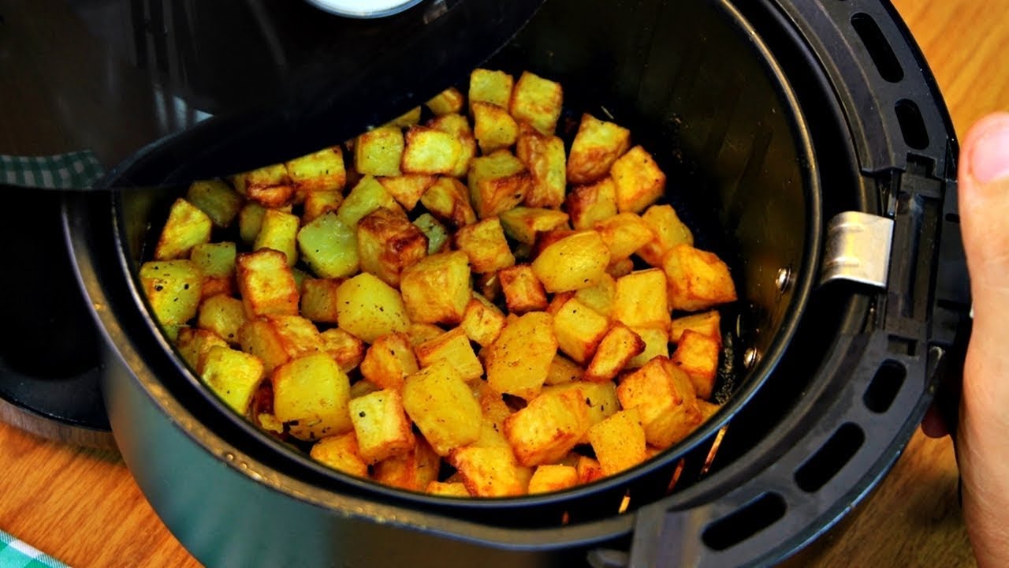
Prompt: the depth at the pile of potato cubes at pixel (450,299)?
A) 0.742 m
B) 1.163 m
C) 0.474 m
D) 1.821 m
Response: C

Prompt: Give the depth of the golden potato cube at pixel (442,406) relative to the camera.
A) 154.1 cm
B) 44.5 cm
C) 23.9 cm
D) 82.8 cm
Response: B

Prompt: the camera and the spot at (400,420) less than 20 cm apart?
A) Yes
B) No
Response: B

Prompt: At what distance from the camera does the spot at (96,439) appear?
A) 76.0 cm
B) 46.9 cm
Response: B

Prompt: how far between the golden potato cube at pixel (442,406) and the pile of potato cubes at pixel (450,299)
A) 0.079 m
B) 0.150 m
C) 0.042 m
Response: C

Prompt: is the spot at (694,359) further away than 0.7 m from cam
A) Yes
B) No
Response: B

